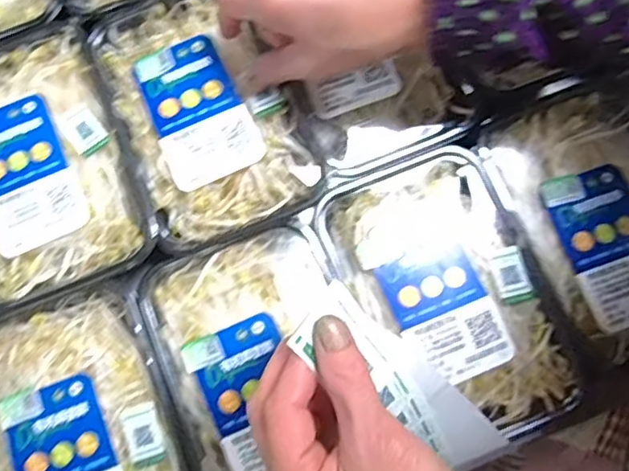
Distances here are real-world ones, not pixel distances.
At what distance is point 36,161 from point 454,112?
287 millimetres

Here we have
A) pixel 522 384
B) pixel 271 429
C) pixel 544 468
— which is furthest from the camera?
pixel 544 468

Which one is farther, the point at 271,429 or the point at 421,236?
the point at 421,236

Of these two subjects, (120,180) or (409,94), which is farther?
(409,94)

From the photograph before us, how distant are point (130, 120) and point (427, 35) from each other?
0.202m

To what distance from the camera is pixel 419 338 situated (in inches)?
15.41

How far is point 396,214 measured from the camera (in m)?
0.411

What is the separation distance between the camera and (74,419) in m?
0.356

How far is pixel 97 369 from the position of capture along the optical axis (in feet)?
1.229

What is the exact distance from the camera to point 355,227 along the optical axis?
1.348ft

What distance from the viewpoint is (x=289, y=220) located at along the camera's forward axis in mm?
402

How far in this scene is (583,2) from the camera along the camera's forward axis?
309 mm

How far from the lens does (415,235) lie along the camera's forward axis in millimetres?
408

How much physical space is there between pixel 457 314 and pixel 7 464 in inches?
11.49

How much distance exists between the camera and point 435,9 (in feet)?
1.005

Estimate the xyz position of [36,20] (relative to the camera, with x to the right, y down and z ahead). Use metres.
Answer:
(-0.199, -0.154, 0.395)

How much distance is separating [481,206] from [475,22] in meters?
0.140

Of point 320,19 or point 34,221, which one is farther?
point 34,221

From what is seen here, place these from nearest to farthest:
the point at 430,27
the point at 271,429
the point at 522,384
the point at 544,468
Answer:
the point at 271,429
the point at 430,27
the point at 522,384
the point at 544,468

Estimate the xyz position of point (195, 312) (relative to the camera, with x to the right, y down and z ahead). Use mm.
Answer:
(-78, 50, 385)

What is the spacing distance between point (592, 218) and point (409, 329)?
143 millimetres

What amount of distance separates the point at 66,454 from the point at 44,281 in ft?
0.348

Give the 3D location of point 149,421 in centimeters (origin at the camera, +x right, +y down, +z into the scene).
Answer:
(-10.3, 11.4, 36.7)
